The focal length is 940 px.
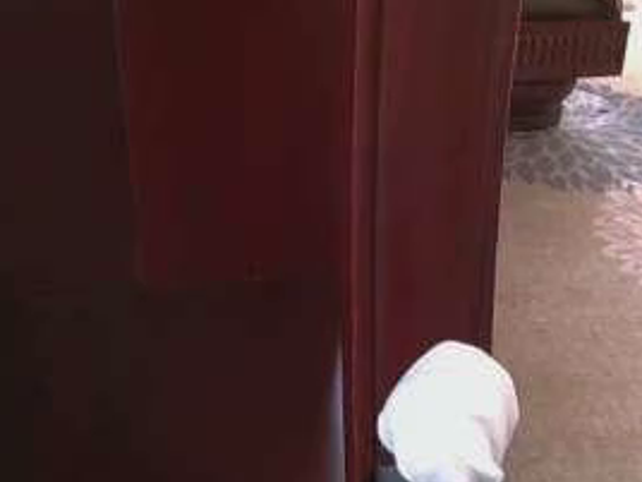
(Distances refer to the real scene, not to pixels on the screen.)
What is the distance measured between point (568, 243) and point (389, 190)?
2.185ft

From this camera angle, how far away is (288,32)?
713mm

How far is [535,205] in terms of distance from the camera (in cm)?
107.9

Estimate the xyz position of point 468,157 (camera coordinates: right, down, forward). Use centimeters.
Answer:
(6.1, -3.4, 38.0)

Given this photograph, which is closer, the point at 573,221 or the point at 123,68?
the point at 123,68

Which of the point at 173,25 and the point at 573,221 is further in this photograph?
the point at 573,221

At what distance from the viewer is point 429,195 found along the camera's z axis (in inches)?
15.28

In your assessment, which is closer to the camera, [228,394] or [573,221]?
[228,394]

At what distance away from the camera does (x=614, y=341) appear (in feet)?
2.824

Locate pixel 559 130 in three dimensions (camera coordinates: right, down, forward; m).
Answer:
(0.325, -0.149, 1.256)

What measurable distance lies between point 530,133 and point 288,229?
56.7 centimetres

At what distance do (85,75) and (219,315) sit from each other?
21.7 cm

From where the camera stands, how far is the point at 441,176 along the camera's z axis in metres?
0.384

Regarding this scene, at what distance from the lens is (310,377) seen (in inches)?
28.23

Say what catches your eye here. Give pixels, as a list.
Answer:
- white paper wad [446, 418]

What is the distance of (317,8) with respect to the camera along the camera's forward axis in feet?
2.322

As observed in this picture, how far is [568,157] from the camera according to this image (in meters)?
1.184

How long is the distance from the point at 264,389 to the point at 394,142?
36.7cm
